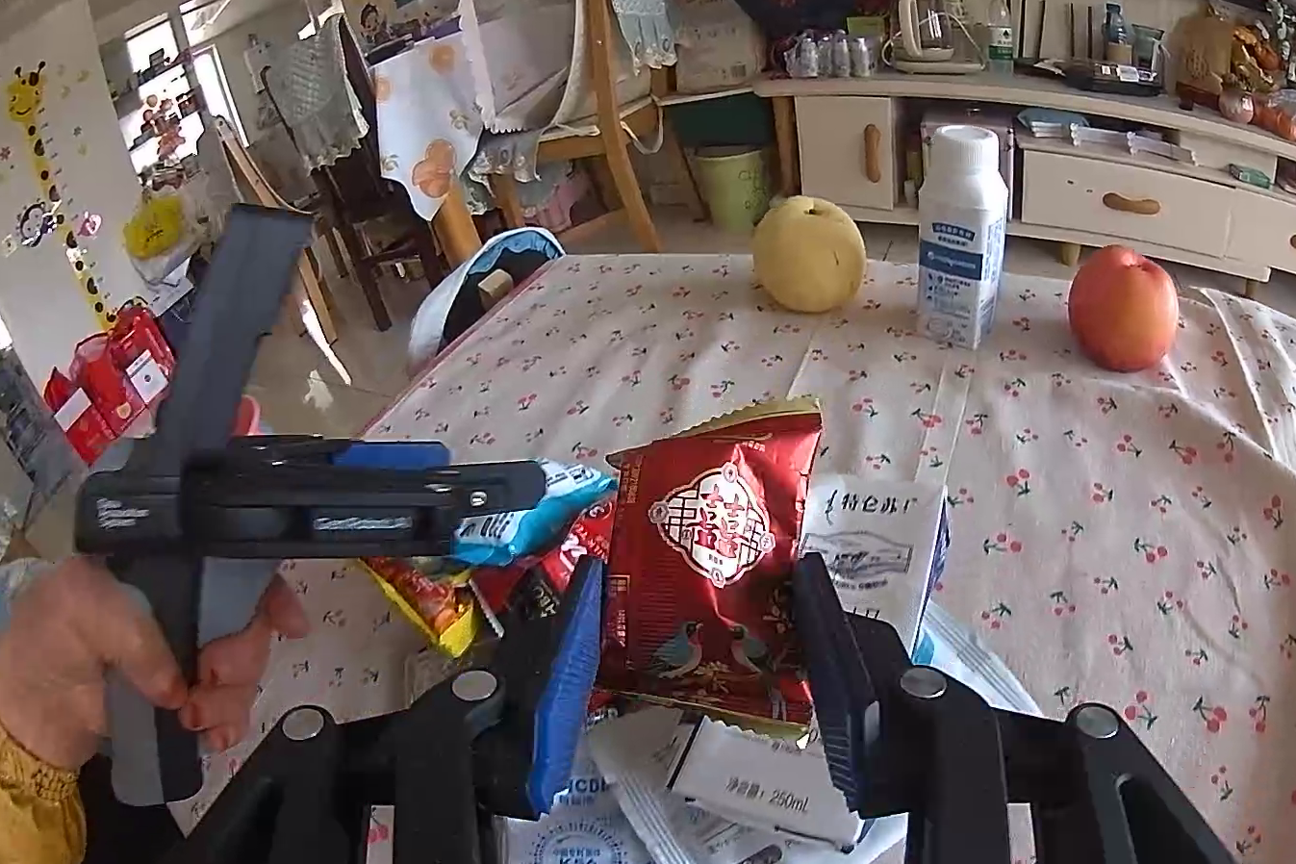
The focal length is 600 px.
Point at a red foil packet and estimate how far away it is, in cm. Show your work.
Location: (714, 557)
Endpoints: (609, 555), (793, 561)
Apparent size = √((793 - 609)² + (561 - 555)²) = 184 px
True size ≈ 3.7 cm
Depth = focal length · true size / apparent size = 600 · 3.7 / 184 = 12.1 cm
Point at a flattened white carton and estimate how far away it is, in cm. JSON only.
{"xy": [877, 557], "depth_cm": 18.5}
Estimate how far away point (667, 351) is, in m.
0.407
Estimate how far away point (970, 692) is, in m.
0.072
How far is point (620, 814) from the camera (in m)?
0.167
